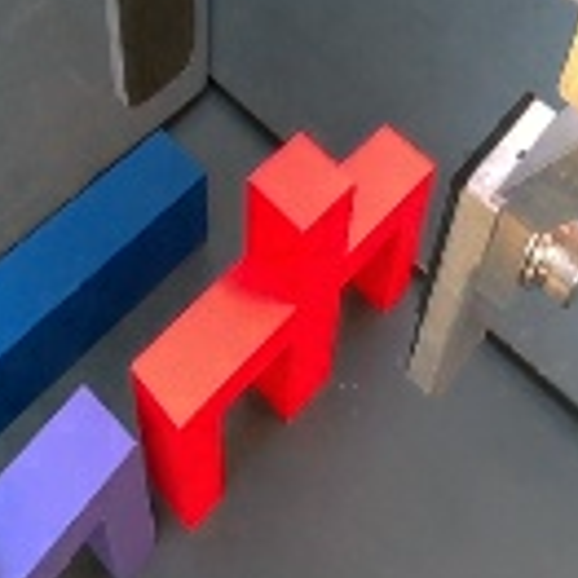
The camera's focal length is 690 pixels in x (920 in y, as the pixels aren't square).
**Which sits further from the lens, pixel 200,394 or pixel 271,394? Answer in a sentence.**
Of pixel 271,394 and pixel 200,394, the one sitting further away is pixel 271,394.

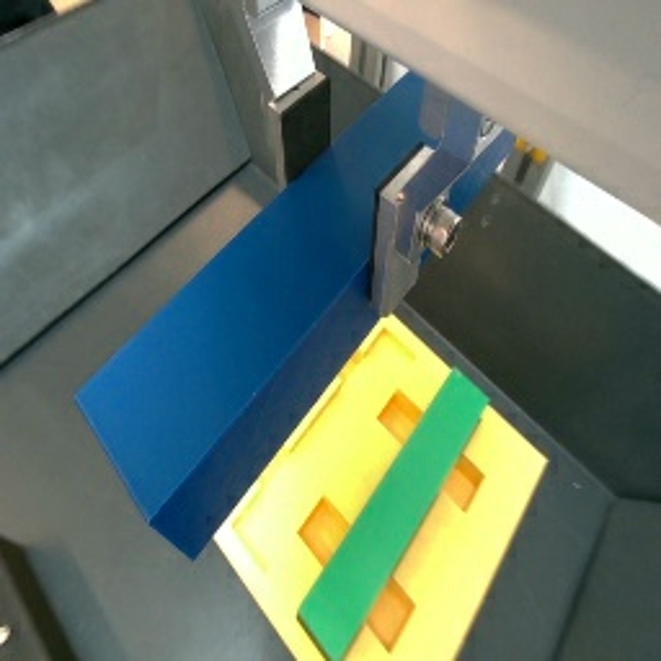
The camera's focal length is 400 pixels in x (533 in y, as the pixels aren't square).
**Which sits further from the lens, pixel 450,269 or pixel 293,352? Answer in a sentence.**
Of pixel 293,352 and pixel 450,269, the one sitting further away is pixel 450,269.

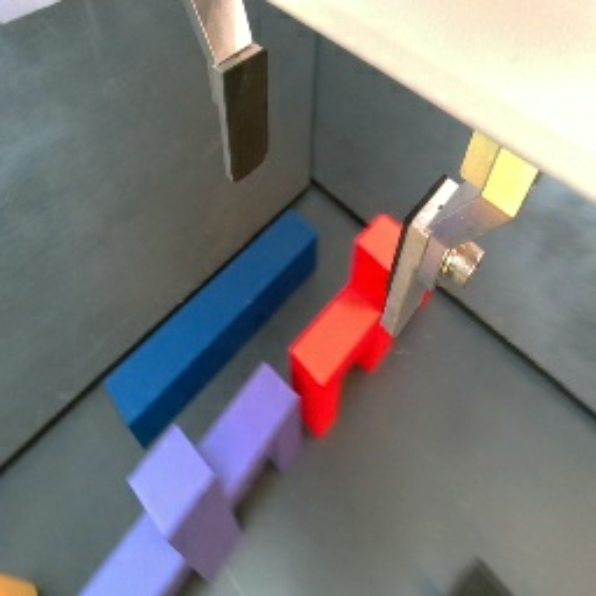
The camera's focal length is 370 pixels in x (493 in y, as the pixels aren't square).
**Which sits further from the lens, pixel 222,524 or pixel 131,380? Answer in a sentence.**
Of pixel 131,380 and pixel 222,524, the one sitting further away is pixel 131,380.

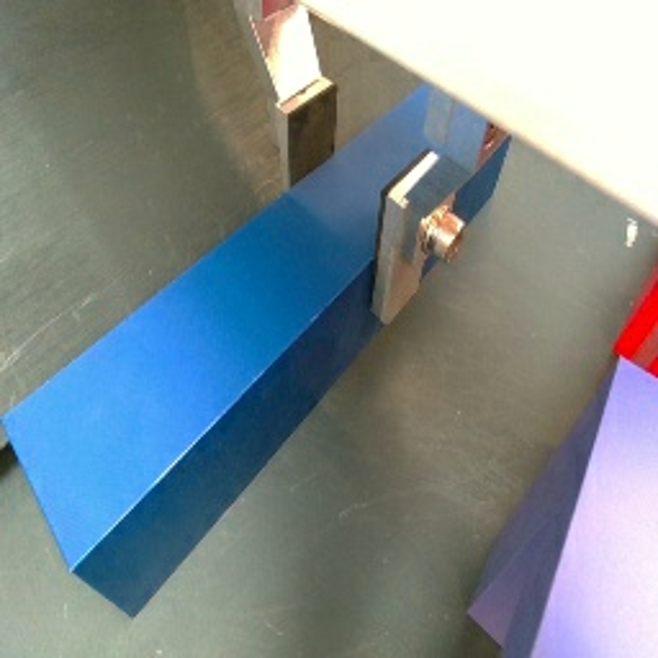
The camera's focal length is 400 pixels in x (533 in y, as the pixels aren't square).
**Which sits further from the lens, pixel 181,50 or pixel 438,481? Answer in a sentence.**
Of pixel 438,481 and pixel 181,50, the one sitting further away is pixel 181,50.

